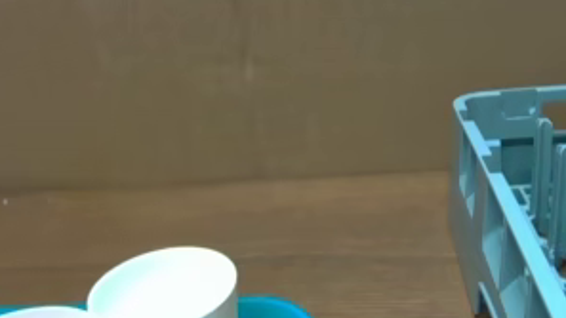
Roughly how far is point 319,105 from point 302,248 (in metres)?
0.165

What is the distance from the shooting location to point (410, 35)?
577 mm

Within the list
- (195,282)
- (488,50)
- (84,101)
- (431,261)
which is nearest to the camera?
(195,282)

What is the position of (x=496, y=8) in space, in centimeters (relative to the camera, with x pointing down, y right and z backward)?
(-13.6, 19.4, -55.7)

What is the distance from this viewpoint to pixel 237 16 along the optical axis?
59.4 cm

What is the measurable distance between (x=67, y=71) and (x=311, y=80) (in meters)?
0.248

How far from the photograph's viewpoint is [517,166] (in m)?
0.504

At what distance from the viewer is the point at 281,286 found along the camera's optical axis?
1.512 feet

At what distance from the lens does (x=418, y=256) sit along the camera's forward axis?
0.475m

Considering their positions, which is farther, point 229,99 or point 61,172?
point 61,172

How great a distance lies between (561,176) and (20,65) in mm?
527

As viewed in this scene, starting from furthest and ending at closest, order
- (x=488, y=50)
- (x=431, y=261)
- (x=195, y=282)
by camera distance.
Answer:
(x=488, y=50) > (x=431, y=261) > (x=195, y=282)

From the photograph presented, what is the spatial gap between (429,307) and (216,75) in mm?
322

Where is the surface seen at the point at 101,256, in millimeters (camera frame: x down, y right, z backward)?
(86, -158, -547)

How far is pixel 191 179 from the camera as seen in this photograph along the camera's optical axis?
667 mm

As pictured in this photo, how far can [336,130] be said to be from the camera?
622mm

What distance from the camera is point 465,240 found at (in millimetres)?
430

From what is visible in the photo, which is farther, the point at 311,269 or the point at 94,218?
the point at 94,218

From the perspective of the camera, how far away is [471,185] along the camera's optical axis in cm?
42.6

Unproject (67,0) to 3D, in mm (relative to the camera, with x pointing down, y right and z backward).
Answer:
(-151, -206, -614)

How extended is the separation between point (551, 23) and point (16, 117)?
0.547 meters

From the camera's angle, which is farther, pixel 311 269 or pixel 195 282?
pixel 311 269

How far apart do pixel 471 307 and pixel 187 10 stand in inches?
14.86
